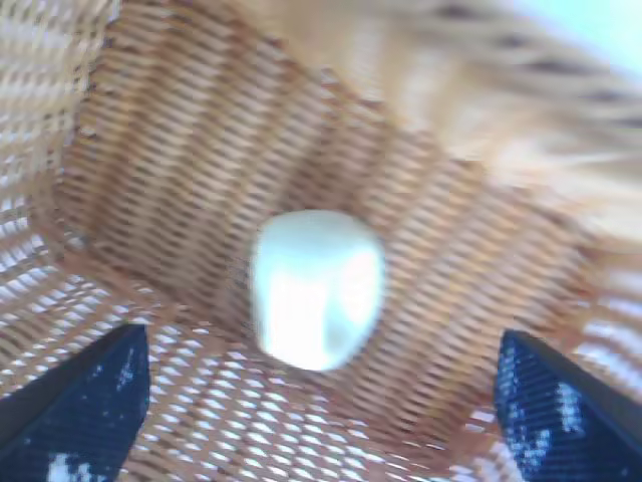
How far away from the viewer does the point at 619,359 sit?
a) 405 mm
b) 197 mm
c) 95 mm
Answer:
b)
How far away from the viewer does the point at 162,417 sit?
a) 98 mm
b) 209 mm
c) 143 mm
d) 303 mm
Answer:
b)
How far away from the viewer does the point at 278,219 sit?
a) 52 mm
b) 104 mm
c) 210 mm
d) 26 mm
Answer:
c)
